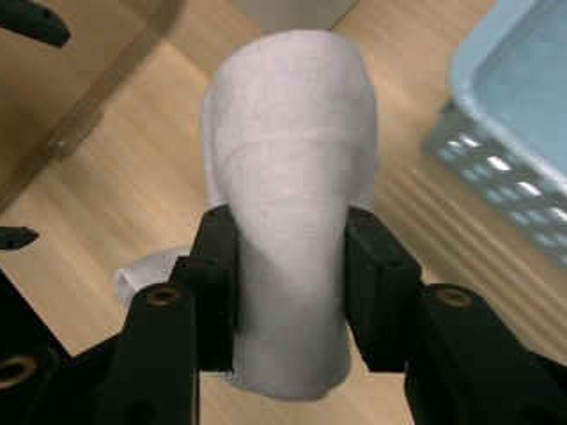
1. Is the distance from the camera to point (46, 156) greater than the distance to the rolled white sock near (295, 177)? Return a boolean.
True
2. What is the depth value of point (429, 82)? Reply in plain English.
Point (429, 82) has a depth from the camera of 22.3 cm.
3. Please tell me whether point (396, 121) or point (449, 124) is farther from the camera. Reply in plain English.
Seen from the camera, of point (396, 121) and point (449, 124) the further one is point (396, 121).
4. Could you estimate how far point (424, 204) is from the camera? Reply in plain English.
The z-distance from the camera to point (424, 204) is 21.9 cm.
